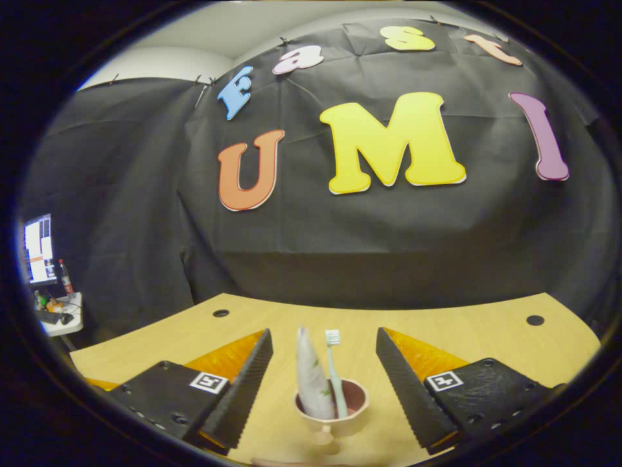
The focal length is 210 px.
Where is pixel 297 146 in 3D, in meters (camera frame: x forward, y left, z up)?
(0.616, 0.047, 0.318)

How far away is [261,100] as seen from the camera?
2.293ft

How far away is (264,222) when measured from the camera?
658mm

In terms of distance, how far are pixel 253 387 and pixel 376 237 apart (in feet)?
1.543

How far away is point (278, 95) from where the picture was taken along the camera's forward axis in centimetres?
65.5

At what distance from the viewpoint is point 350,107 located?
1.701 ft

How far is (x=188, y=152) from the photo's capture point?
0.894 m

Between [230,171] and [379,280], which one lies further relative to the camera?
[230,171]

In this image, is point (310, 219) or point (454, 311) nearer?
point (454, 311)

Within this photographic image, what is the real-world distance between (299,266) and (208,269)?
1.505 feet

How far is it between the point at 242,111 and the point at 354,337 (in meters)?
1.033

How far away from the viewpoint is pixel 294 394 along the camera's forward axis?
0.225 meters

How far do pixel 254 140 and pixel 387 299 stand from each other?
2.521ft

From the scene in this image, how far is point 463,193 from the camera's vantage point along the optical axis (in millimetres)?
382

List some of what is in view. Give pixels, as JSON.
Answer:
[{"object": "cup", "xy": [332, 415]}, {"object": "toothbrush", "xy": [334, 373]}, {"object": "wooden tabletop", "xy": [493, 337]}]

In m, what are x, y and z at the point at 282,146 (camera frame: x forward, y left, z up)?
(0.646, 0.102, 0.335)

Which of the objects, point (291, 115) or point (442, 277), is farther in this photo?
point (291, 115)

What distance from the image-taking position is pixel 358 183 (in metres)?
0.525
